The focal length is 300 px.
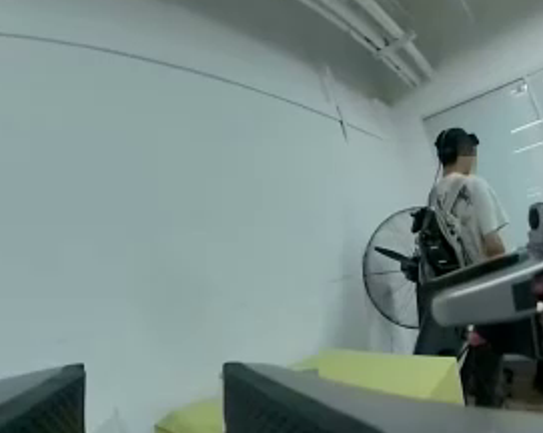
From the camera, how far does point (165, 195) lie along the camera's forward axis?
1095 mm

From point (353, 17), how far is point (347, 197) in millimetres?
1290

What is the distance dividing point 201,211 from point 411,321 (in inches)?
71.55

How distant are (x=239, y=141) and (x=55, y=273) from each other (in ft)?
3.43

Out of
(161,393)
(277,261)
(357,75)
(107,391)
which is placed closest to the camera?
(107,391)

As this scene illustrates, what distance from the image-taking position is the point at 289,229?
160.0cm

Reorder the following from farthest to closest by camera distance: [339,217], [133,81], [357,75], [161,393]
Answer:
1. [357,75]
2. [339,217]
3. [133,81]
4. [161,393]

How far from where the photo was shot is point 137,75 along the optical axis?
1120 mm

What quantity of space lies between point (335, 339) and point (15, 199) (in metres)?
1.71

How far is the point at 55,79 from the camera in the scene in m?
0.84

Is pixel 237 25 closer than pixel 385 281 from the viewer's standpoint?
Yes

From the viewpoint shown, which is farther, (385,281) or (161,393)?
(385,281)

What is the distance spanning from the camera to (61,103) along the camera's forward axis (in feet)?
2.77

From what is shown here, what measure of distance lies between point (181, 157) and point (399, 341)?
86.68 inches

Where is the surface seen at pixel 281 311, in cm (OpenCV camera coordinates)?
(6.0, 44.5, 143.6)

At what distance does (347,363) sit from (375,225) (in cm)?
125.9

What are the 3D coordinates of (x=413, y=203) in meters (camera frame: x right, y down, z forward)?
(1.469, -0.128, 3.223)

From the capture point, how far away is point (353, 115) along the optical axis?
2.63 metres

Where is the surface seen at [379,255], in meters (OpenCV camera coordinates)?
(0.731, 0.257, 2.118)

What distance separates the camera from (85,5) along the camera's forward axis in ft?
3.31

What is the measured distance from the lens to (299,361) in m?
1.45

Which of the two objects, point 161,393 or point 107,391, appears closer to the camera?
point 107,391

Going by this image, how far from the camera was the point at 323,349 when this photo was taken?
1.63 meters
